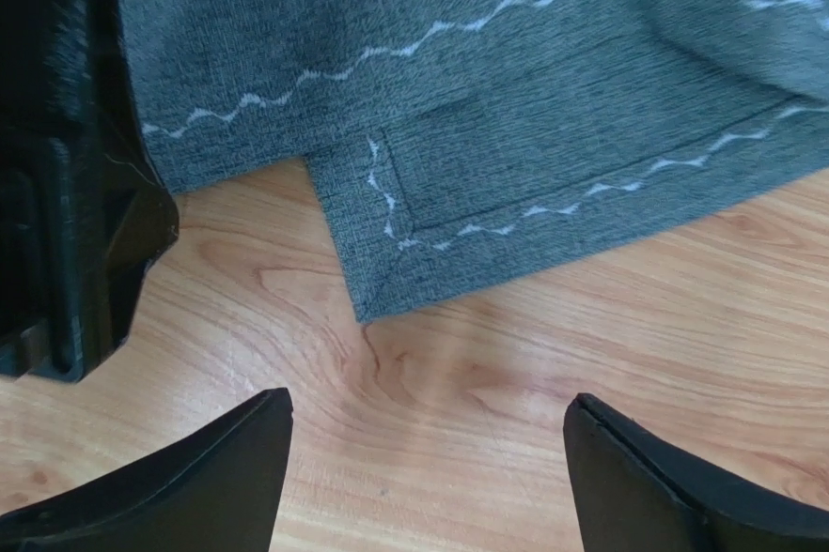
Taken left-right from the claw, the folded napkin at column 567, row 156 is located five centimetres right.
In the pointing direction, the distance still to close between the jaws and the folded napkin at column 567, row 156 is ten centimetres.
